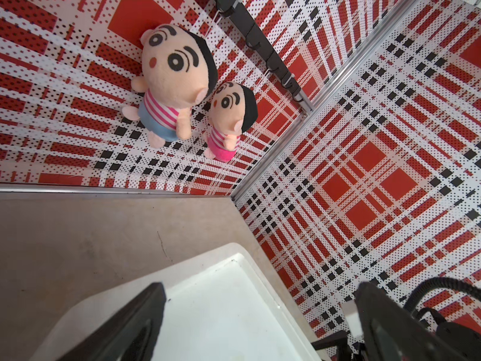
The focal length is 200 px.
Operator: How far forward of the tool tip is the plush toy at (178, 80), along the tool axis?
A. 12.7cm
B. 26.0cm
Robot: B
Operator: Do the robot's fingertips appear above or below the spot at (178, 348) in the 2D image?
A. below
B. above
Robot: B
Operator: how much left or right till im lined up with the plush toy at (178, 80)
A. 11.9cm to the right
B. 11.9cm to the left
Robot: B
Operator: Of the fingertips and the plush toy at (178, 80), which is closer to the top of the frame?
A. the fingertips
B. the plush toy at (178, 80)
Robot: B
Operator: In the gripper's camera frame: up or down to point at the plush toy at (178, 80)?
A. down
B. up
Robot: B
